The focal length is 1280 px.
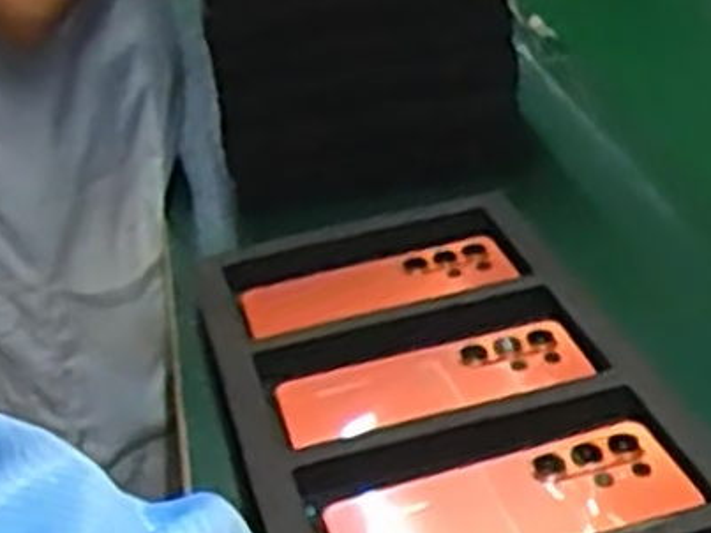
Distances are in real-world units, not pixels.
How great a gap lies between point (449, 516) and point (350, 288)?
215 mm

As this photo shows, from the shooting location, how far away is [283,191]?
91.6 centimetres

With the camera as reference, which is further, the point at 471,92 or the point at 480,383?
the point at 471,92

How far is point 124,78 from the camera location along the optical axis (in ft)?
2.888

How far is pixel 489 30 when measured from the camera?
899mm

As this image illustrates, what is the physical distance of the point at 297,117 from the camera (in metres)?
0.888

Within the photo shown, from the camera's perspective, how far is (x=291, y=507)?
2.055 ft

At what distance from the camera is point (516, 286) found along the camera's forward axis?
2.493 ft

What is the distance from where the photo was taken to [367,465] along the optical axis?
63.4 cm

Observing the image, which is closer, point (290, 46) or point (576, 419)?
point (576, 419)

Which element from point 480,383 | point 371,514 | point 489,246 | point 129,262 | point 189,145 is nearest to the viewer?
point 371,514

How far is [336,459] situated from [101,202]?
35.3 cm

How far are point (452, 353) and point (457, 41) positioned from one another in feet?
0.860

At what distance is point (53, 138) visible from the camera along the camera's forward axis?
0.858 m

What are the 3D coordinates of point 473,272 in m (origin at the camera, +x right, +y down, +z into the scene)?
(0.074, 0.004, 0.799)

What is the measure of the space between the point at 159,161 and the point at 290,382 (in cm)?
28.7

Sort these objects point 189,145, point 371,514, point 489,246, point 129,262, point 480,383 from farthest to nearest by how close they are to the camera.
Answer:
point 189,145 > point 129,262 > point 489,246 > point 480,383 > point 371,514

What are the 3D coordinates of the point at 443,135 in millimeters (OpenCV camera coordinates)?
(62, -92, 893)

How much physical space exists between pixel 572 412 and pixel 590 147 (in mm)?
482

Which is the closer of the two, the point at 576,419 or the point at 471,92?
the point at 576,419

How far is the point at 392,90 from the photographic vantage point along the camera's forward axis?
888mm

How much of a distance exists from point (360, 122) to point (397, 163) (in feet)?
0.126

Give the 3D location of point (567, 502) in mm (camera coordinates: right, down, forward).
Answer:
(101, 112, 606)
